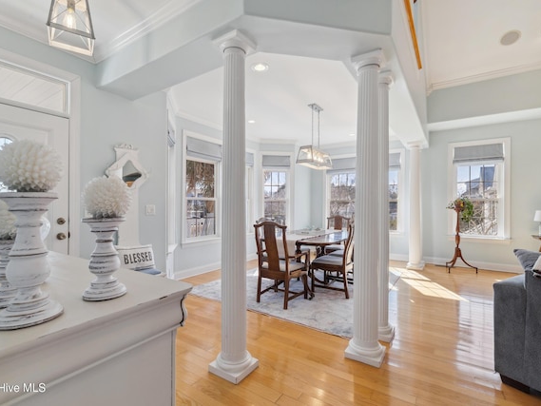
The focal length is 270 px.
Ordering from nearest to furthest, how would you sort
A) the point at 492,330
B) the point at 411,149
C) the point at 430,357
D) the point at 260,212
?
1. the point at 430,357
2. the point at 492,330
3. the point at 411,149
4. the point at 260,212

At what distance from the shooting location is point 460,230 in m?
5.47

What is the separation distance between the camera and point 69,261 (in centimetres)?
119

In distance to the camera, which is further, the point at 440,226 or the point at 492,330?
the point at 440,226

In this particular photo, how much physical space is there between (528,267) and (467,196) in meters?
4.16

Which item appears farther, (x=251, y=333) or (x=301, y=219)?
(x=301, y=219)

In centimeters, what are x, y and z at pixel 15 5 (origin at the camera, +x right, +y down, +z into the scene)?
(-208, -161, 215)

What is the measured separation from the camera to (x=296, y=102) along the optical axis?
14.0 ft

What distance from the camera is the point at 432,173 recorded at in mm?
5680

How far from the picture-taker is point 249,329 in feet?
8.93

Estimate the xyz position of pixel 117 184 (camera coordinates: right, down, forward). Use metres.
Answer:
(-0.46, -0.05, 0.80)

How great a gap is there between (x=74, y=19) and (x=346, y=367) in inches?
117

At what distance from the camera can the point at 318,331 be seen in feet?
8.86

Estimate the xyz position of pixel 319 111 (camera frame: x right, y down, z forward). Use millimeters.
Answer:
(839, -1562, 4665)

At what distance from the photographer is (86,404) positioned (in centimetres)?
62

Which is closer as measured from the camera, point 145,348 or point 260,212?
point 145,348

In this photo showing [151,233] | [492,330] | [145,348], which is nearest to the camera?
[145,348]

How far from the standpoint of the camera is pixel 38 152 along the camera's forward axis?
598 mm

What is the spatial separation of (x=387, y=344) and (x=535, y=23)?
472 cm

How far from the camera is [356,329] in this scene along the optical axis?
224cm

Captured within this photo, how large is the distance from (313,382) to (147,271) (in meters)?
1.91

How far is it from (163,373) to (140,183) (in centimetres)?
286

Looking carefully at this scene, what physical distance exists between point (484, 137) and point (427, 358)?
473cm
